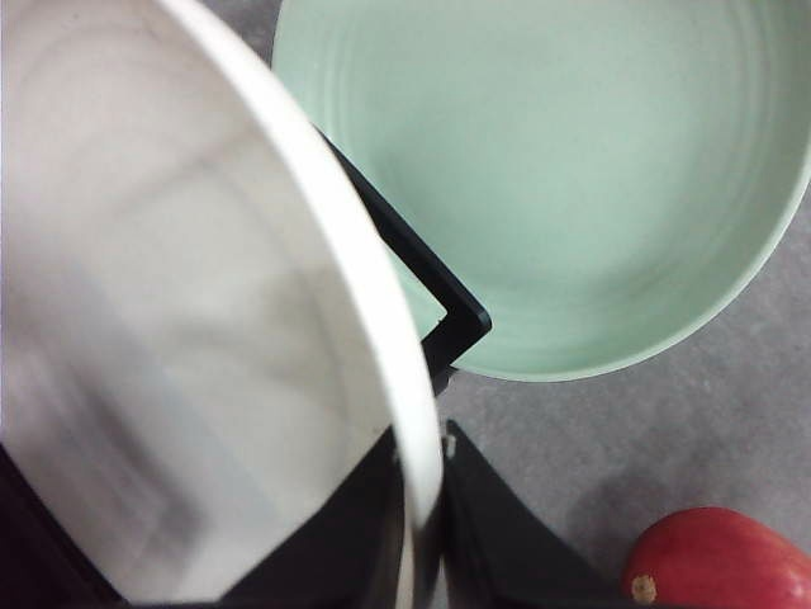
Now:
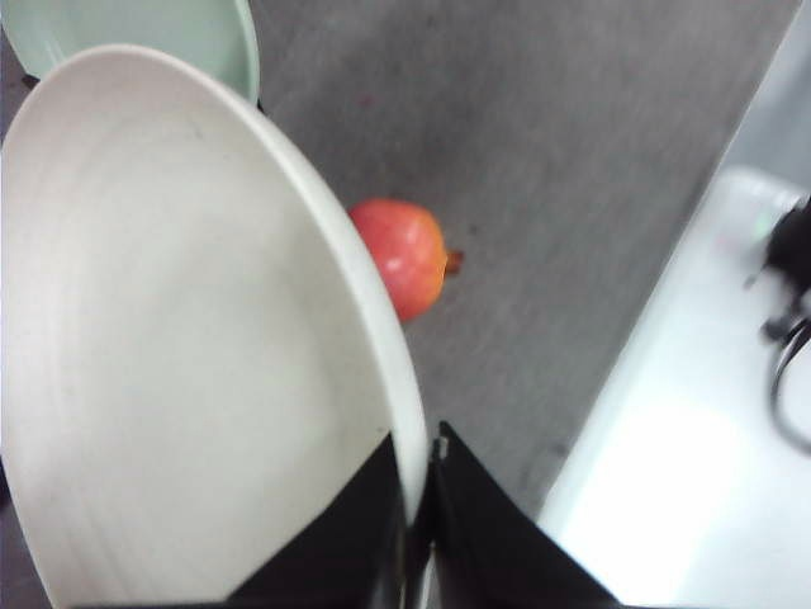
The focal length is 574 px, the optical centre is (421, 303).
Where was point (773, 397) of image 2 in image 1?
out of view
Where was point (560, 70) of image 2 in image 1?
out of view
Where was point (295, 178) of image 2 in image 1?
moved
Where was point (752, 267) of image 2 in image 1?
out of view
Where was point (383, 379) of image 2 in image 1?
moved
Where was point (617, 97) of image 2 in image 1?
out of view
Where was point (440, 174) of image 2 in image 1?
[750, 449]
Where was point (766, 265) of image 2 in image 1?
out of view
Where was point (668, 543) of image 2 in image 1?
out of view
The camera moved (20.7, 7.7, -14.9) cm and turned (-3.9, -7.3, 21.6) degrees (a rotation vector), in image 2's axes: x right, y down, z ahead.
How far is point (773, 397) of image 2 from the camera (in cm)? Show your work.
Match in image 1: out of view, so can't triangulate
Depth ≈ 37.3 cm
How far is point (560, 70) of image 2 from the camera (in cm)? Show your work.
Match in image 1: out of view, so can't triangulate
Depth ≈ 45.4 cm
